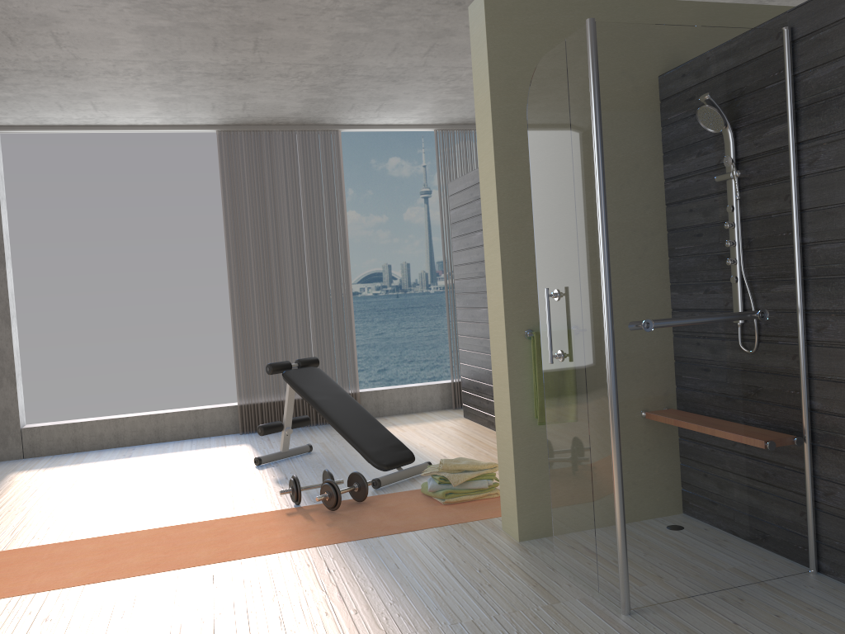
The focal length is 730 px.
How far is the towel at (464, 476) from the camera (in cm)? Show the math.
Endpoints: (422, 473), (496, 473)
True size ≈ 43.3 cm
Size in pixels = 496 − 422 = 74 px
Depth = focal length × true size ÷ size in pixels = 730 × 43.3 ÷ 74 = 427.1 cm
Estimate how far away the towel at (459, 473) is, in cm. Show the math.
Endpoints: (422, 474), (497, 467)
True size ≈ 43.9 cm
Size in pixels = √((497 − 422)² + (474 − 467)²) = 75 px
Depth = focal length × true size ÷ size in pixels = 730 × 43.9 ÷ 75 = 427.3 cm
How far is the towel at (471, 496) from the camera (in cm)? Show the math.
Endpoints: (439, 501), (499, 491)
True size ≈ 35.4 cm
Size in pixels = √((499 − 439)² + (501 − 491)²) = 61 px
Depth = focal length × true size ÷ size in pixels = 730 × 35.4 ÷ 61 = 423.6 cm
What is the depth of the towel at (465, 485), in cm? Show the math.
Endpoints: (426, 481), (493, 483)
True size ≈ 38.8 cm
Size in pixels = √((493 − 426)² + (483 − 481)²) = 67 px
Depth = focal length × true size ÷ size in pixels = 730 × 38.8 ÷ 67 = 422.7 cm
